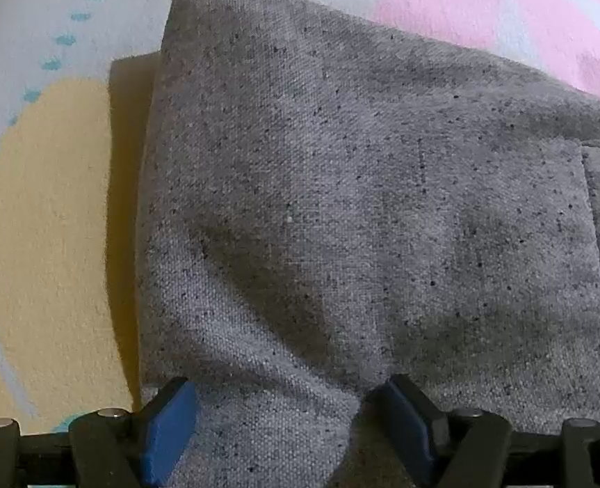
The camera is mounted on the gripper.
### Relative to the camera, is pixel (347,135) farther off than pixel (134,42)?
Nope.

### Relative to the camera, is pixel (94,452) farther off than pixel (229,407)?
Nope.

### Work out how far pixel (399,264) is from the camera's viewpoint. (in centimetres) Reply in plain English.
16.5 cm or so.

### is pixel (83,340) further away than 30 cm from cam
Nope.

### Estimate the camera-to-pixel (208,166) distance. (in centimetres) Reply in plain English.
16.8 cm from the camera.

